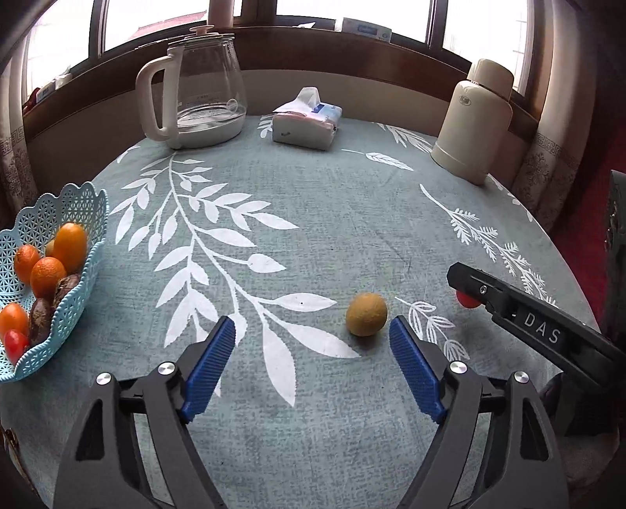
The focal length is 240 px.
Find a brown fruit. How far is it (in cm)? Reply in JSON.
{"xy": [367, 314], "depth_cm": 14.2}
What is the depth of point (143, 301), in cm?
14.7
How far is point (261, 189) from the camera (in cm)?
24.8
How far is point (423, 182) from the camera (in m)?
0.304
